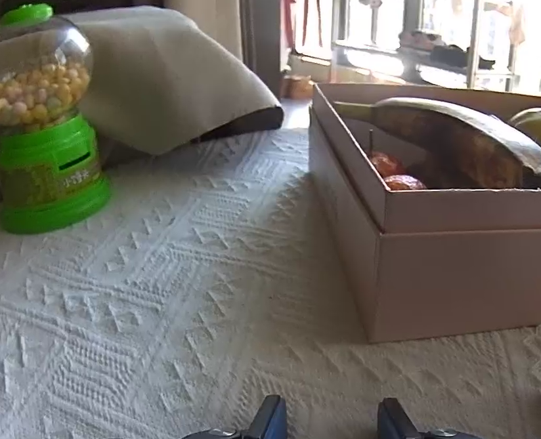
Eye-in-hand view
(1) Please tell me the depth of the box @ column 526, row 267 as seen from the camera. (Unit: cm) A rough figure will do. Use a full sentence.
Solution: The distance from the camera to the box @ column 526, row 267 is 18 cm.
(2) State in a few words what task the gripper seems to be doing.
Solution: Possibly putting fruit in a box
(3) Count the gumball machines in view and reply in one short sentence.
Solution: There is one gumball machine.
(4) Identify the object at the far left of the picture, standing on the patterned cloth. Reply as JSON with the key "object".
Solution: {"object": "gumball machine"}
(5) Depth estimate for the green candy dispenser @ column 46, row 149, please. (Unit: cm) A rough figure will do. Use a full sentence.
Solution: The green candy dispenser @ column 46, row 149 is at a depth of 30 cm.
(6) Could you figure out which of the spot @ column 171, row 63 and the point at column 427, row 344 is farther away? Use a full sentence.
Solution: Between the spot @ column 171, row 63 and the point at column 427, row 344, the object deeper in the scene is the spot @ column 171, row 63.
